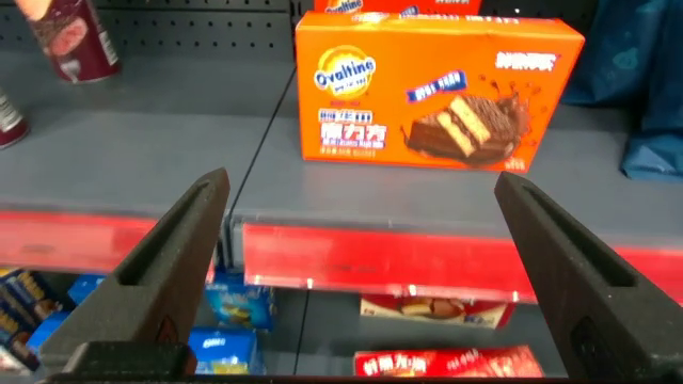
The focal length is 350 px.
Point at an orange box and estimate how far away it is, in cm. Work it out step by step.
Position in the image: (430, 89)
Edges: (298, 83), (558, 97)
Size in pixels = √((558 - 298)² + (97 - 83)²) = 260 px
Physical size ≈ 18.8 cm
Distance from the camera = focal length × physical size / size in pixels = 350 × 18.8 / 260 = 25.3 cm
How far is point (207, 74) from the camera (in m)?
0.431
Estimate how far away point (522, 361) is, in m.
0.500
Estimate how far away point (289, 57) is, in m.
0.482
